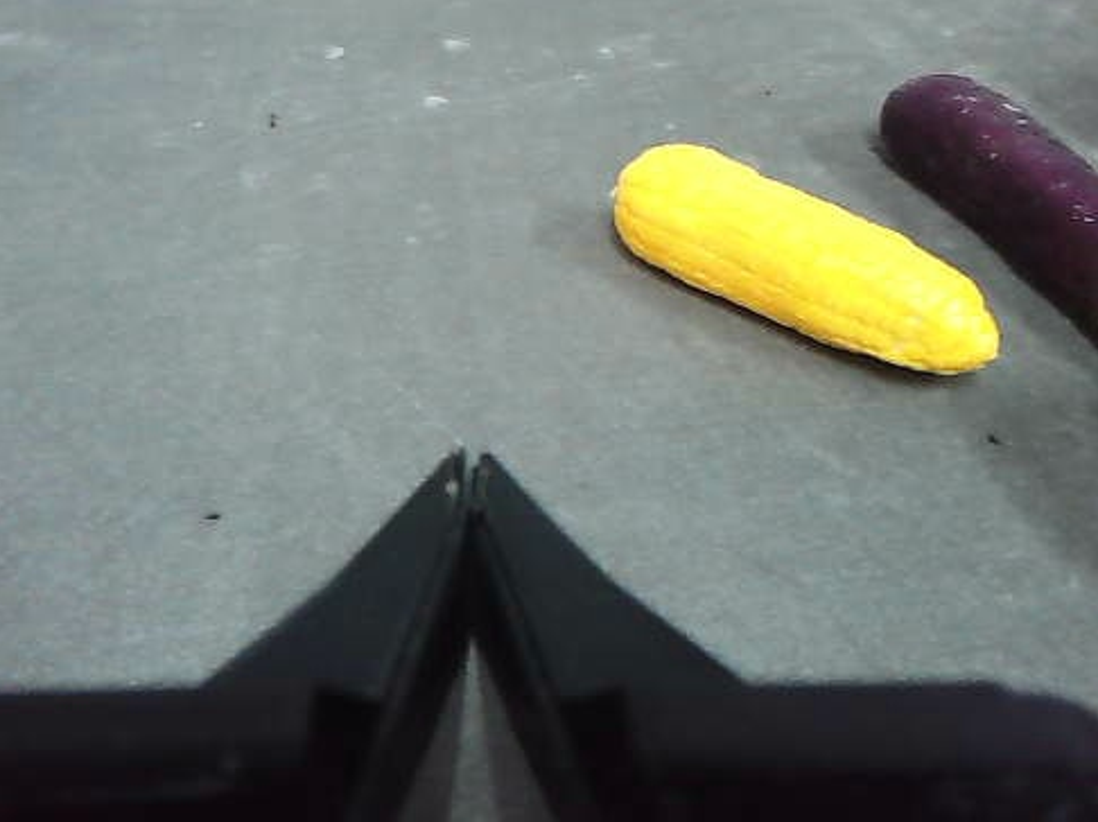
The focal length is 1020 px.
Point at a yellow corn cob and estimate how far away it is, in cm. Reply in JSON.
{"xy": [735, 233], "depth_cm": 33.0}
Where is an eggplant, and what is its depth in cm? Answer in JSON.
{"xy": [961, 138], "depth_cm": 38.3}
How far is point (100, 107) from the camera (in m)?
0.498
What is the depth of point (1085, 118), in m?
0.456
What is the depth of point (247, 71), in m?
0.531
